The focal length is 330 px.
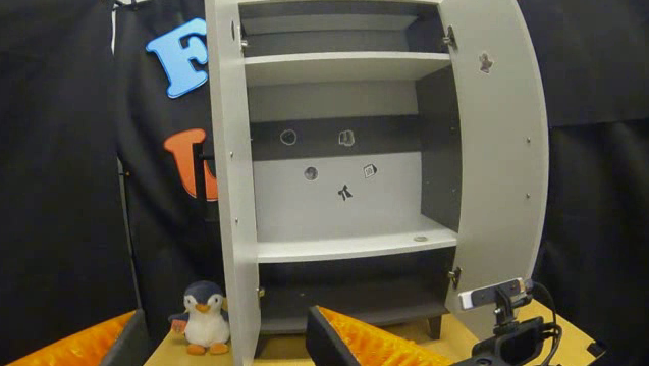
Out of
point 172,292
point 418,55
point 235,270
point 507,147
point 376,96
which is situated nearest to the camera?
point 235,270

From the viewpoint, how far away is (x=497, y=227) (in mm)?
536

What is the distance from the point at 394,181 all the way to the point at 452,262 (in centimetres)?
32.9

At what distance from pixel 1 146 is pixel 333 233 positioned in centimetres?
88.2

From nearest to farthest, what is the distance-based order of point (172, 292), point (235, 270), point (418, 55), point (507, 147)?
point (235, 270)
point (507, 147)
point (418, 55)
point (172, 292)

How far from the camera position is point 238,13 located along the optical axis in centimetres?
55.4

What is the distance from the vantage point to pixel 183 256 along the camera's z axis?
42.80 inches

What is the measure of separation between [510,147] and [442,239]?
11.35 inches

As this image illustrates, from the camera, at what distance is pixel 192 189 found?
1.047 meters

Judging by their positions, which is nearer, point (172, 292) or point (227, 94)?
point (227, 94)

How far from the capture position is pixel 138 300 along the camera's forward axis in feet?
3.400

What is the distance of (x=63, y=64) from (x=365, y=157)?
0.956 meters

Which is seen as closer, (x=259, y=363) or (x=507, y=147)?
(x=507, y=147)

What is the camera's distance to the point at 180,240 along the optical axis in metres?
1.073

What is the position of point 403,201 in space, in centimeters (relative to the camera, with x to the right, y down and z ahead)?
(23.6, 6.1, 94.0)

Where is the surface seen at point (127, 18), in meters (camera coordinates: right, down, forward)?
(-0.710, -0.729, 0.932)

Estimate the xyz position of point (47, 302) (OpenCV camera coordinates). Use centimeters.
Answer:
(-74.4, 40.9, 61.2)

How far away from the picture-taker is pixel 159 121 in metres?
1.004

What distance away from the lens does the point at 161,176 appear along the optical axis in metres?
1.029

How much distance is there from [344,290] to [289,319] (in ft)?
0.615

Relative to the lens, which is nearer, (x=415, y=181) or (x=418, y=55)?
(x=418, y=55)

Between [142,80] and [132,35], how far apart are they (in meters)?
0.223

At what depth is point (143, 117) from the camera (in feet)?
3.238
